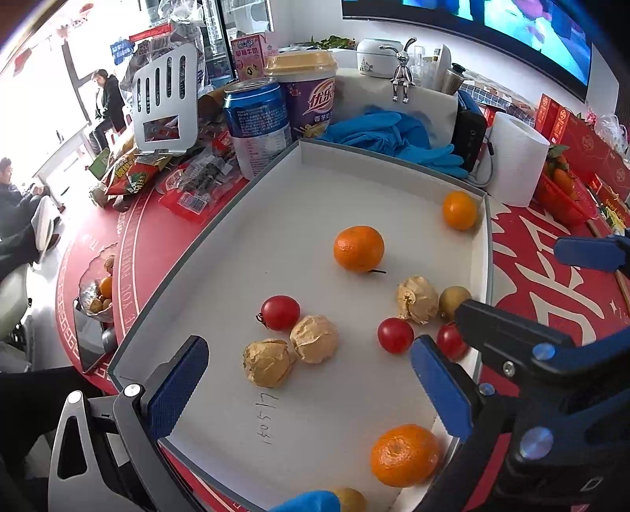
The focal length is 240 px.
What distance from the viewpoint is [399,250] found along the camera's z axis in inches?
7.47

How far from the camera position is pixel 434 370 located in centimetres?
8.0

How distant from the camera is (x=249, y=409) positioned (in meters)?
0.13

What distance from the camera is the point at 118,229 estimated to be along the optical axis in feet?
1.00

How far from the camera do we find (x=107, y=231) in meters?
0.32

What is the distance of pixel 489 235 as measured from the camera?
0.502ft

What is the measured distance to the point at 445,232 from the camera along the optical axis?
196mm

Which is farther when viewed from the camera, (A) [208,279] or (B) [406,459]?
(A) [208,279]

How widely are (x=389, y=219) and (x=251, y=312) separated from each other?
143 mm

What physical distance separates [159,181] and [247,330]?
0.938 ft

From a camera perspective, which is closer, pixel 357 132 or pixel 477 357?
pixel 477 357

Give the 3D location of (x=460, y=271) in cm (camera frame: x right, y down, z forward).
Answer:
(12.6, 0.2, 17.3)

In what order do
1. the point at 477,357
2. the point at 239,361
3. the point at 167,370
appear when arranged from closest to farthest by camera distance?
the point at 167,370, the point at 477,357, the point at 239,361

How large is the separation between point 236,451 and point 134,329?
0.349 feet

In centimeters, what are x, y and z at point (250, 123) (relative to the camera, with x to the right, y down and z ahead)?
(-5.5, -13.7, 19.4)

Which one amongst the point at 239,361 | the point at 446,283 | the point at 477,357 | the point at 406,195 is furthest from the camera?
the point at 406,195

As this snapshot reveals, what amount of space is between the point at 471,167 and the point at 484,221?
12.2 cm

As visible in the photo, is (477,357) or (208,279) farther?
(208,279)

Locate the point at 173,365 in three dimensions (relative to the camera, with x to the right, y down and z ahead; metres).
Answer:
(-0.051, 0.036, 0.076)

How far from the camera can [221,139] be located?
27.0 cm

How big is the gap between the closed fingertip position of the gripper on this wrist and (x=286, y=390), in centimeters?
4.3

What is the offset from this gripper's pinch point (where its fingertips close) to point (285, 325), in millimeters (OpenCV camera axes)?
(-15, 0, 18)

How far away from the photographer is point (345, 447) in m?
0.11

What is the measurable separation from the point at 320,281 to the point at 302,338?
5.6 cm

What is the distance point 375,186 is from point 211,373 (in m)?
0.23

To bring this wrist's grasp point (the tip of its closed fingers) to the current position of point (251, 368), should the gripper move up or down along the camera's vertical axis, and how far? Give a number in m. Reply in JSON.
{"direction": "down", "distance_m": 0.021}

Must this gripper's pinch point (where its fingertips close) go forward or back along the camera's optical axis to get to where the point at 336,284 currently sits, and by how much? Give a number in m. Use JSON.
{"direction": "forward", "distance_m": 0.046}
